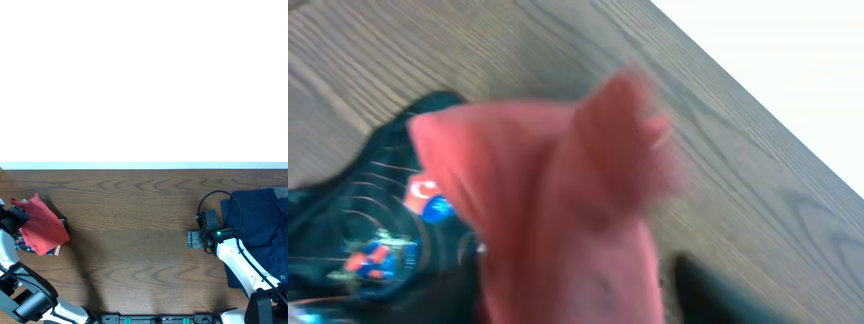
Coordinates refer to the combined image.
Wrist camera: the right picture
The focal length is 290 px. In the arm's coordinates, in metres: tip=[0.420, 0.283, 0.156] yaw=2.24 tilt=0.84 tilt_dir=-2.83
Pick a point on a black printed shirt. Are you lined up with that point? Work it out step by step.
Black printed shirt: at (360, 234)
Spot straight below the gripper: (504, 260)
Offset right in the image ≈ -0.102 m
Offset up in the image ≈ 0.017 m
Image right, in the arm's axes = (cos(yaw), sin(yaw)) = (cos(2.24), sin(2.24)) = (-0.620, 0.784)
Image up, in the arm's axes = (-sin(yaw), cos(yaw)) = (-0.784, -0.620)
Move = offset right × image right + offset up × image up = -0.102 × (-0.620, 0.784) + 0.017 × (-0.784, -0.620) = (0.050, -0.091) m
New position = tip + move = (0.420, 0.283) + (0.050, -0.091) = (0.470, 0.192) m
Distance to move = √(0.050² + (-0.091)²) = 0.104 m
Lined up (within 0.02 m)? 0.104 ≥ 0.02, so no
